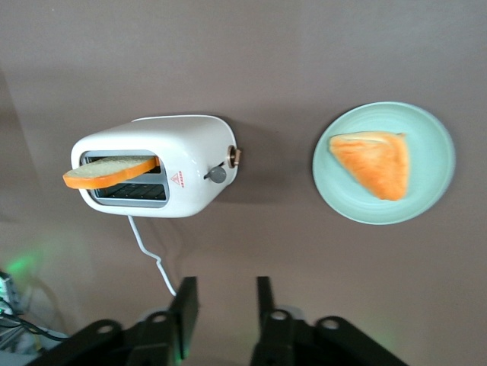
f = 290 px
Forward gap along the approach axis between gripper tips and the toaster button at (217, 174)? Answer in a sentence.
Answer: The remaining forward travel before the fingers are even with the toaster button at (217, 174) is 25.6 centimetres.
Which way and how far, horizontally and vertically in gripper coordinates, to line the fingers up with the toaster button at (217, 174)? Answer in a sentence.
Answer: The gripper should go 3.2 centimetres to the left and 3.3 centimetres up.
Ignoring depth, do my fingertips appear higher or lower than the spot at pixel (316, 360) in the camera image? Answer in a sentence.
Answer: The fingertips are higher in the camera image.
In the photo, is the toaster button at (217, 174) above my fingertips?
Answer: Yes.
